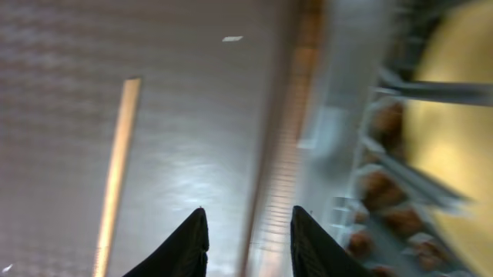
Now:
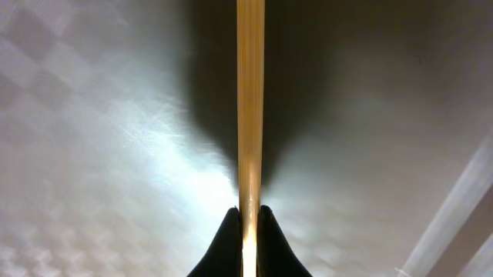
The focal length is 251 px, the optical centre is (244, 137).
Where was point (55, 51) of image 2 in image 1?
[84, 159]
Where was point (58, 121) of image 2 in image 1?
[78, 182]
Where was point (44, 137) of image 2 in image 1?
[71, 188]
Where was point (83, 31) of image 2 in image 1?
[95, 154]
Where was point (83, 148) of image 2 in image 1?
[85, 194]
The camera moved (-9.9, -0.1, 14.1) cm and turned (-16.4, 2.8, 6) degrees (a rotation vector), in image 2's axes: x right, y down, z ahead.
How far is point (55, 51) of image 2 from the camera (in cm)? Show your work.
Match in image 1: (84, 159)
Lens distortion: small
Without the rotation = (84, 159) rotated by (16.4, -2.8, -6) degrees = (65, 104)
Parallax in y = 104 - 51 = 53 px
Pixels from centre = 104 - 137 = -33 px
Depth = (focal length × move down - pixels from centre × move ahead) / parallax = (251 × (-0.1) - (-33) × 14.1) / 53 = (-25.1 - (-465.3)) / 53 = 440.2 / 53 = 8.3 cm
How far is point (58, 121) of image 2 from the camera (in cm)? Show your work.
Match in image 1: (78, 182)
Lens distortion: small
Without the rotation = (78, 182) rotated by (16.4, -2.8, -6) degrees = (65, 128)
Parallax in x = 65 - 58 = 7 px, too small to triangulate
Depth ≈ 9.0 cm
